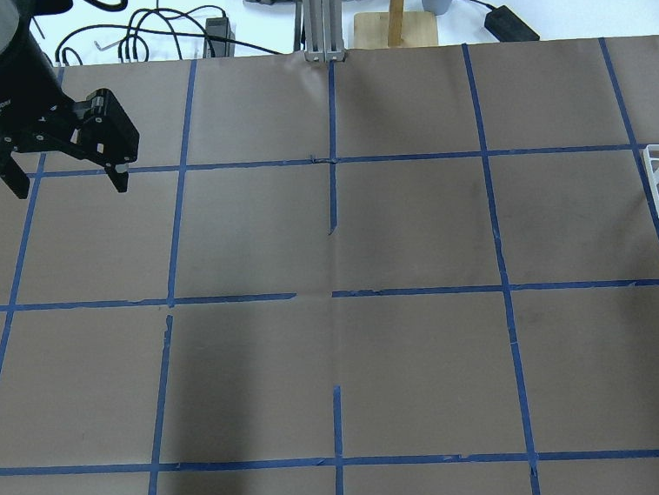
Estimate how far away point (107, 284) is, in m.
0.910
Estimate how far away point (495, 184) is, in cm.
94.6
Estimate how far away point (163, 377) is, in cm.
84.4
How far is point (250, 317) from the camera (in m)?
0.873
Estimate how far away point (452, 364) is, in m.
0.832
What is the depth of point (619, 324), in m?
0.840
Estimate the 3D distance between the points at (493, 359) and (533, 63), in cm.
54.7
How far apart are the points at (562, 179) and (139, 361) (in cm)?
69.4
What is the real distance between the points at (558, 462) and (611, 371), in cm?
14.8
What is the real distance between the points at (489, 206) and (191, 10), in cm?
75.8
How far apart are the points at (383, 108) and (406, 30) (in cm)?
25.6
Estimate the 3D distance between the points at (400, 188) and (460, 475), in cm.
44.1
